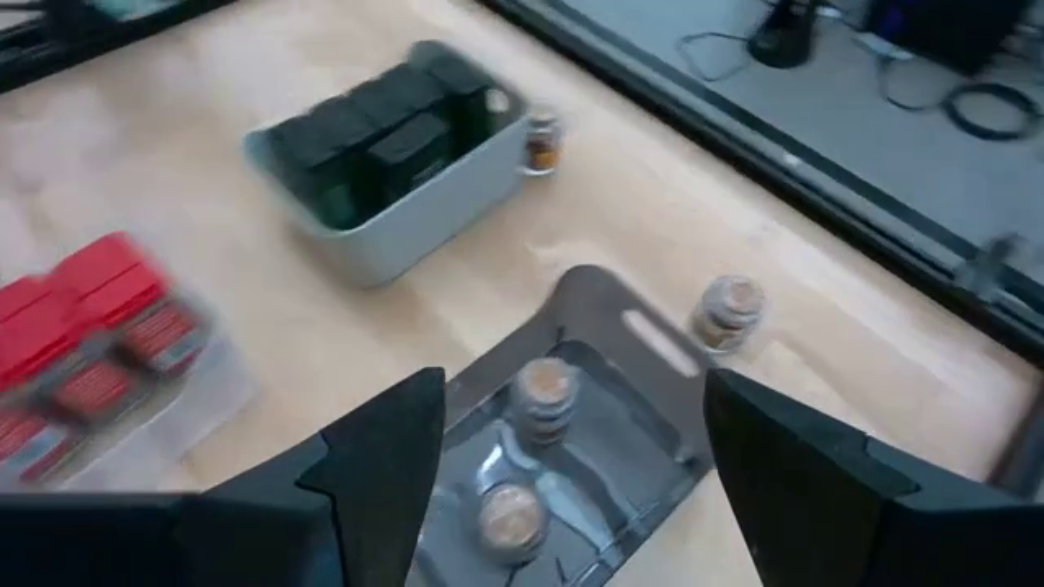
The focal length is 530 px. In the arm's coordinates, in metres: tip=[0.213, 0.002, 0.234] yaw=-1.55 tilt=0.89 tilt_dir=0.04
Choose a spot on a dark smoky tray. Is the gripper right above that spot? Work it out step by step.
Dark smoky tray: pixel (610, 478)
Spot straight below the gripper: (557, 532)
Gap right in the picture: about 0.036 m
Gap up in the picture: about 0.033 m
Picture right, in the arm's axes = (cos(yaw), sin(yaw)) = (cos(-1.55), sin(-1.55)) = (0.021, -1.000)
Picture up, in the arm's axes = (-sin(yaw), cos(yaw)) = (1.000, 0.021)
Move = gap right * picture right + gap up * picture up = 0.036 * (0.021, -1.000) + 0.033 * (1.000, 0.021) = (0.034, -0.035) m
New position = tip + move = (0.213, 0.002) + (0.034, -0.035) = (0.247, -0.033) m
Distance to move = sqrt(0.034^2 + (-0.035)^2) = 0.049 m
Lined up (within 0.02 m)? 0.049 >= 0.02, so no
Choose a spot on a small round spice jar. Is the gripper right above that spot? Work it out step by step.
Small round spice jar: pixel (726, 317)
Spot straight below the gripper: (557, 532)
Gap right in the picture: about 0.117 m
Gap up in the picture: about 0.128 m
Picture right, in the arm's axes = (cos(yaw), sin(yaw)) = (cos(-1.55), sin(-1.55)) = (0.021, -1.000)
Picture up, in the arm's axes = (-sin(yaw), cos(yaw)) = (1.000, 0.021)
Move = gap right * picture right + gap up * picture up = 0.117 * (0.021, -1.000) + 0.128 * (1.000, 0.021) = (0.130, -0.114) m
New position = tip + move = (0.213, 0.002) + (0.130, -0.114) = (0.343, -0.112) m
Distance to move = sqrt(0.130^2 + (-0.114)^2) = 0.173 m
Lined up (within 0.02 m)? 0.173 >= 0.02, so no
